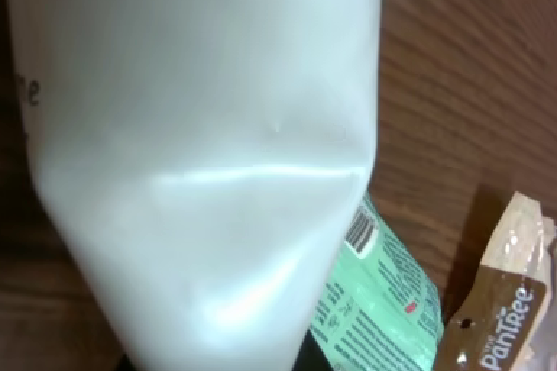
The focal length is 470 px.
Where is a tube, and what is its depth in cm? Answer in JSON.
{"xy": [187, 106], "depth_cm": 6.1}
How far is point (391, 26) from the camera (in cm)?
20.0
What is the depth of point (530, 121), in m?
0.305
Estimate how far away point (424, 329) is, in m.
0.201
